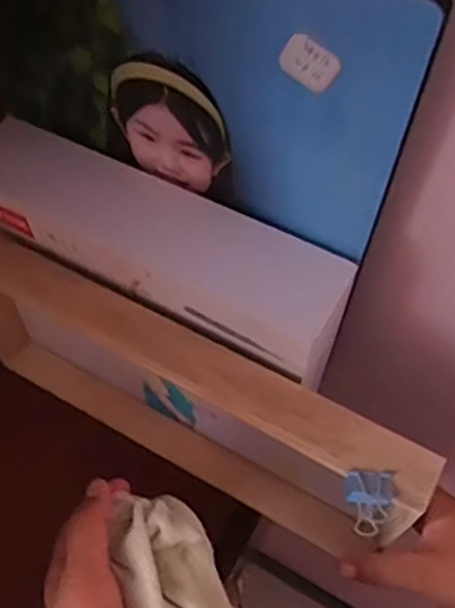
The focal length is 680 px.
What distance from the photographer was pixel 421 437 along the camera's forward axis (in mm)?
653

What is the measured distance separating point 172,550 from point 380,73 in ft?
0.888

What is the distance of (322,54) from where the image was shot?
1.108 feet

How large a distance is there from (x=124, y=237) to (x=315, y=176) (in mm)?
135

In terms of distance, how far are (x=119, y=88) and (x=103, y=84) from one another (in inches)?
0.52

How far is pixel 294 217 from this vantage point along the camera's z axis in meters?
0.441

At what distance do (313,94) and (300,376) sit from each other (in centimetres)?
18.3

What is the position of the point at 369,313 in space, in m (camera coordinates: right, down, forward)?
(0.115, 0.008, 0.573)

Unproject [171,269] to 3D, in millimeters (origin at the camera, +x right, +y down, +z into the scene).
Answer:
(-38, -23, 455)

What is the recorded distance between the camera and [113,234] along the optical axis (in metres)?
0.462

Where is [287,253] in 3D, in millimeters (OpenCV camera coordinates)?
(37, -33, 445)

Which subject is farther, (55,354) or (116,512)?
(55,354)

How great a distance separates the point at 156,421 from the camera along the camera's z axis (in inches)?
23.72

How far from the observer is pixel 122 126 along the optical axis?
1.506 feet

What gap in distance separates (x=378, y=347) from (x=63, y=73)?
0.338 metres

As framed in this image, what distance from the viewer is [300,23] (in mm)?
330

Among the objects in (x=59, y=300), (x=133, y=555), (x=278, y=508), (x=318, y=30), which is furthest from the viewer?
(x=278, y=508)

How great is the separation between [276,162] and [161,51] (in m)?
0.092

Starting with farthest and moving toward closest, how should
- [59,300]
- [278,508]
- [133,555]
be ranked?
[278,508]
[59,300]
[133,555]

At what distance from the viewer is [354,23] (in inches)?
12.46

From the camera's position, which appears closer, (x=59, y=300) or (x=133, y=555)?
(x=133, y=555)

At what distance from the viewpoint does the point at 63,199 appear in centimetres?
46.5

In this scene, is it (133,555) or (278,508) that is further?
(278,508)
